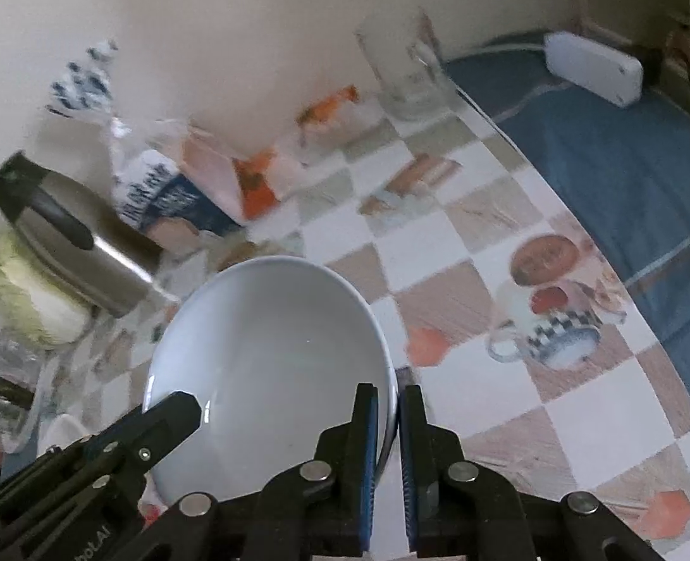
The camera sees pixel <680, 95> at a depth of 25.6 cm.
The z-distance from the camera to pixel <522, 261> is 26.1 cm.
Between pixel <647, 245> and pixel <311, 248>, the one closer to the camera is pixel <647, 245>.
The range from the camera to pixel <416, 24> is 33.0 cm.
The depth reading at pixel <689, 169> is 22.1 cm.
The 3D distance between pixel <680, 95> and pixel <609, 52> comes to 9.5 cm.
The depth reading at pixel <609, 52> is 27.0 cm.
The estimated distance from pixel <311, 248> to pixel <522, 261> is 19.6 cm.
